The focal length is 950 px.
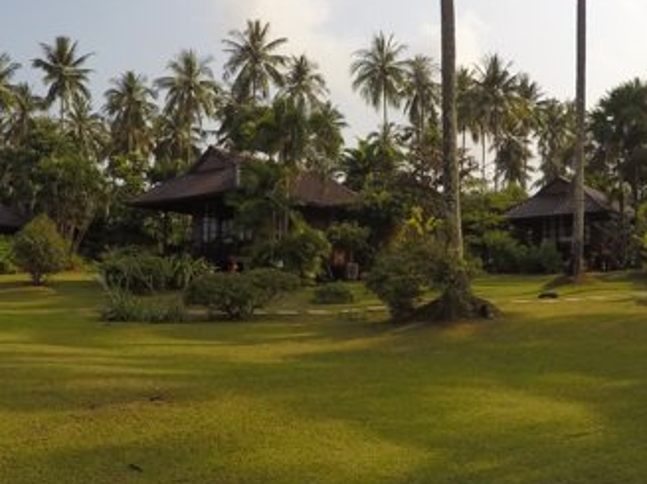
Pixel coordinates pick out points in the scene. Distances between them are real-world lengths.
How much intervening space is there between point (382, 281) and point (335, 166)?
24.8 m

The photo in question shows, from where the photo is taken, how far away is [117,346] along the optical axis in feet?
50.1

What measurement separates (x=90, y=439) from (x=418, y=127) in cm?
5521

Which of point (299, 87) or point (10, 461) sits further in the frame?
point (299, 87)

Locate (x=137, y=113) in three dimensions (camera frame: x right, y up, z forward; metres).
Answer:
(-12.73, 8.81, 64.42)

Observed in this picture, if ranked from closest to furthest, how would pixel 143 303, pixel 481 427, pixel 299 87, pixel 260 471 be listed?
pixel 260 471, pixel 481 427, pixel 143 303, pixel 299 87

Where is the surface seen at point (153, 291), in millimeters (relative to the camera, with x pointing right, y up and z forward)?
(-4603, -1309, 25799)

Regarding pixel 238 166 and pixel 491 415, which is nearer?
pixel 491 415

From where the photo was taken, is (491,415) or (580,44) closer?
(491,415)

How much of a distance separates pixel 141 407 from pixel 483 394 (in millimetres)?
3812

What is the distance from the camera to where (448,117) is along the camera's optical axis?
1784cm

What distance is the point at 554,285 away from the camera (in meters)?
27.7

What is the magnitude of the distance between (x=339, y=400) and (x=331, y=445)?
2.14 m

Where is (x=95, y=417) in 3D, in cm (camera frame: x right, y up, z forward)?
(-223, -171, 945)

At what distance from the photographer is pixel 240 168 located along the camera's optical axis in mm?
32467

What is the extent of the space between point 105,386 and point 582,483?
5832 mm

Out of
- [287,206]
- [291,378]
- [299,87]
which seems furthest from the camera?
[299,87]

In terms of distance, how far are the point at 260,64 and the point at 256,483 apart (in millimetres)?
53304

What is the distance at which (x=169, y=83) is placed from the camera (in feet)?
195

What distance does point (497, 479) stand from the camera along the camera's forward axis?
750 centimetres

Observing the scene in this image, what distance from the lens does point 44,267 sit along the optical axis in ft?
107

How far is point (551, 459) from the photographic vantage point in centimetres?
800

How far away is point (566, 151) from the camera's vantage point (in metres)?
71.6
